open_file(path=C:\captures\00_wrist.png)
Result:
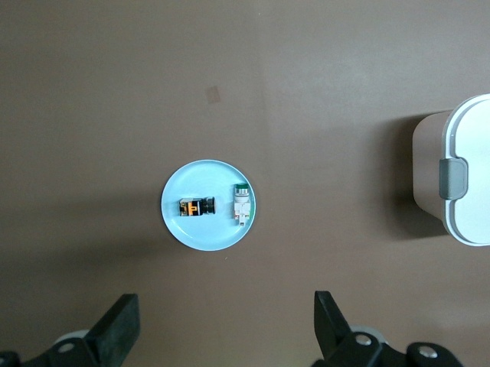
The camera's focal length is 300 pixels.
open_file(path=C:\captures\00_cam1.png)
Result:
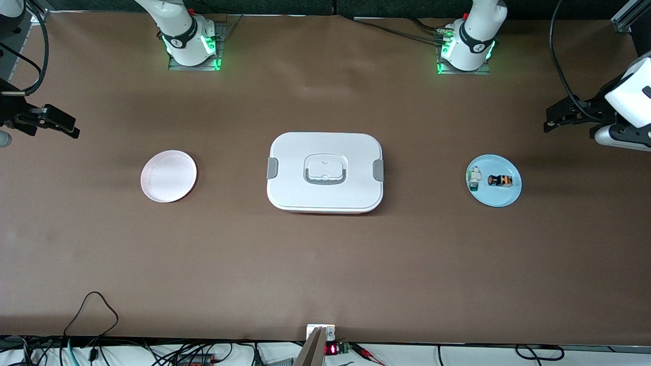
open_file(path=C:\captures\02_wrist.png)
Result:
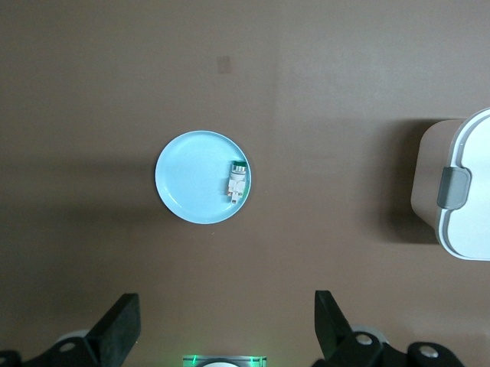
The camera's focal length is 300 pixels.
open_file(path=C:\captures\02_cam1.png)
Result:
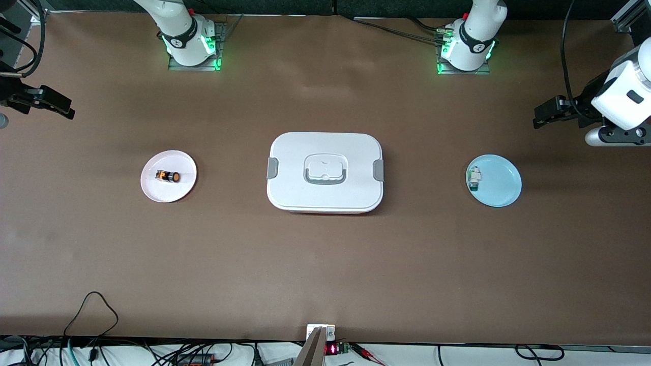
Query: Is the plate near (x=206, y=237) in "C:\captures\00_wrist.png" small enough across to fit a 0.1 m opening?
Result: no
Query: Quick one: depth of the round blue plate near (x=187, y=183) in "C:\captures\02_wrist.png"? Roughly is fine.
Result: about 0.59 m
